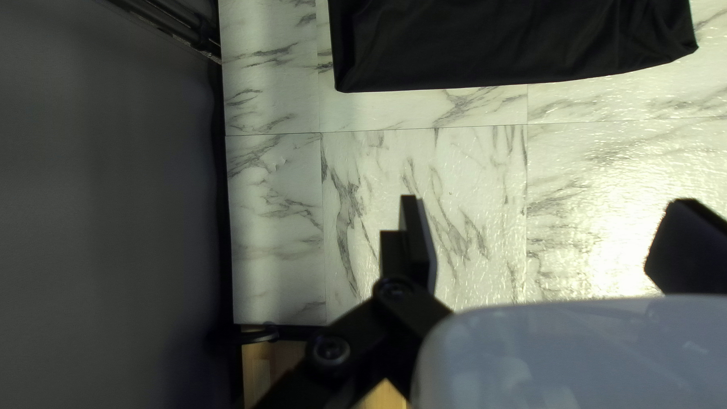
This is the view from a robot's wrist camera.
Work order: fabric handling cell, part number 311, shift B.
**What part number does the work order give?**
The work order gives part number 311.

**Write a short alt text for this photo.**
A robot gripper hovers over a white marble-patterned surface with a folded black cloth on it.

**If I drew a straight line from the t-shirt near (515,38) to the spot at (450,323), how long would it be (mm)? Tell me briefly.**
Around 605 mm.

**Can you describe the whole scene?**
The view looks down on a white surface with grey marble veining, divided into tile-like sections. A piece of black fabric lies at the top, and dark gripper parts with a pale, rounded piece reach in from the bottom. A plain dark grey area fills the left side.

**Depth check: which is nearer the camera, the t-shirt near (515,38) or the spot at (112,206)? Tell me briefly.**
That would be the spot at (112,206).

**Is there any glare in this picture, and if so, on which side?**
Yes, on the right side.

